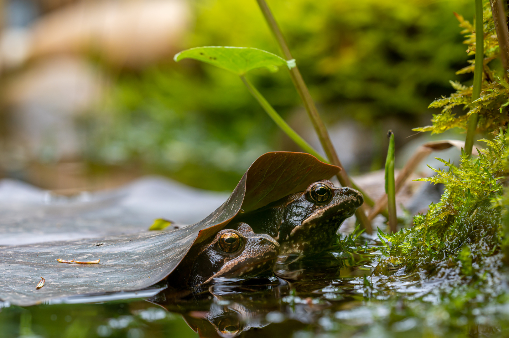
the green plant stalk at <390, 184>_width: 3 mm
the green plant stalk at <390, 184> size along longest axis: 33 mm
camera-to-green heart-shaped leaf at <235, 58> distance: 178 mm
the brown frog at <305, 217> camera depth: 168 mm
